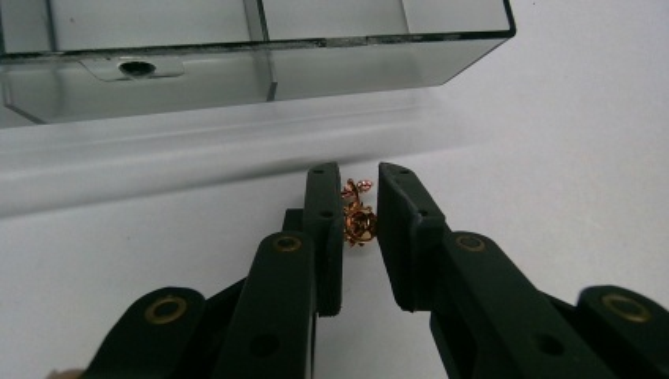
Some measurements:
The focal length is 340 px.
Query: At what distance from the camera does the point at 513,57 appear?
Result: In camera coordinates, the point at 513,57 has a depth of 14.8 cm.
Query: The point at 363,198 and the point at 595,176: which is further from the camera?
Result: Comparing how far the point at 363,198 and the point at 595,176 are from the camera, the farther is the point at 595,176.
Query: How far into the scene is the point at 616,275, counting from the camera?
Result: Along the camera's viewing axis, the point at 616,275 is 14.8 cm out.
Query: Compute the depth of the point at 227,190 in camera coordinates.
Result: From the viewpoint of this photo, the point at 227,190 is 11.0 cm away.
Query: Distance of the point at 381,294 from the lens?
Result: The z-distance from the camera to the point at 381,294 is 11.9 cm.
